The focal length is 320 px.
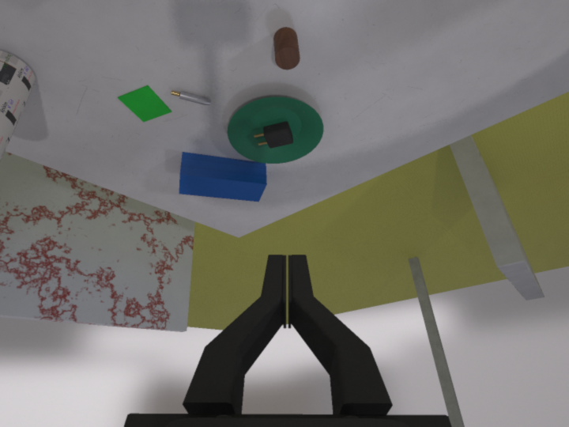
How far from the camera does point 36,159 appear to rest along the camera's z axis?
0.519 metres

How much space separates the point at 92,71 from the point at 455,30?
0.428m

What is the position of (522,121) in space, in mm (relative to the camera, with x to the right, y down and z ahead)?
(1053, -407, 1426)

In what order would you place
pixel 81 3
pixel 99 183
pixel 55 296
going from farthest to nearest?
pixel 55 296 → pixel 99 183 → pixel 81 3

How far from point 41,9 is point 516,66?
1.816 feet

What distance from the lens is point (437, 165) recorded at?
1.686 m

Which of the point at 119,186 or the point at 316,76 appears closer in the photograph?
the point at 316,76

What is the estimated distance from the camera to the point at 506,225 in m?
1.109

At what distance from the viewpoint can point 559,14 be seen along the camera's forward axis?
361mm

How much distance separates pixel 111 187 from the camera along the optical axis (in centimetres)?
60.3

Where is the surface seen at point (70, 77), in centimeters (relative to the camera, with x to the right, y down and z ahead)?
(-26.0, -16.5, 39.2)

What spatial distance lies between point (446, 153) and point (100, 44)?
5.255 ft

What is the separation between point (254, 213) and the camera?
2.378 feet

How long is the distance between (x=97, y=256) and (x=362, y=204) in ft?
5.118

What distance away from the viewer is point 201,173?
517 millimetres

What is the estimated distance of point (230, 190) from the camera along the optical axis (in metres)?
0.555

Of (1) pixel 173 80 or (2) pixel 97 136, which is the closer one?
(1) pixel 173 80
